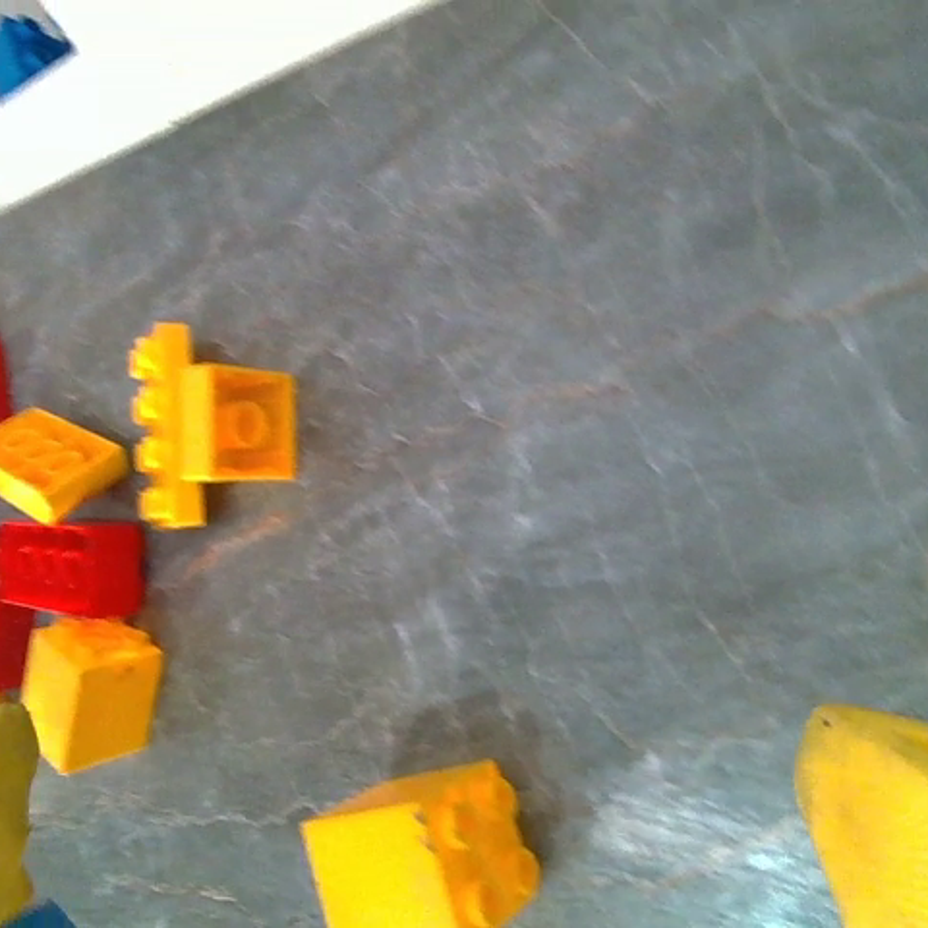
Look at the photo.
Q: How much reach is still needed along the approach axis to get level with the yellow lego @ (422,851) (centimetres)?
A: about 3.8 cm
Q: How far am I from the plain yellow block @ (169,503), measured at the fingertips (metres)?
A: about 0.159 m
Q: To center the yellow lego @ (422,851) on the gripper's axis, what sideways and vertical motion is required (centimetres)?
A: right: 0.1 cm, down: 7.3 cm
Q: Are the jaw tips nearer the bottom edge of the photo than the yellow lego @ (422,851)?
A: no
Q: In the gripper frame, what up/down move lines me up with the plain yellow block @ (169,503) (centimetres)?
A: down: 4.2 cm
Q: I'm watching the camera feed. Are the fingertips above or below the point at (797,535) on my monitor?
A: below
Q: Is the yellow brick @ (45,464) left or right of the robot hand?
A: left
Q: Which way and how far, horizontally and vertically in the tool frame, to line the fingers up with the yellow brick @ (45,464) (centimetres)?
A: left: 13.2 cm, down: 4.6 cm
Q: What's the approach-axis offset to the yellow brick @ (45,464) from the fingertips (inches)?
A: about 6.7 in
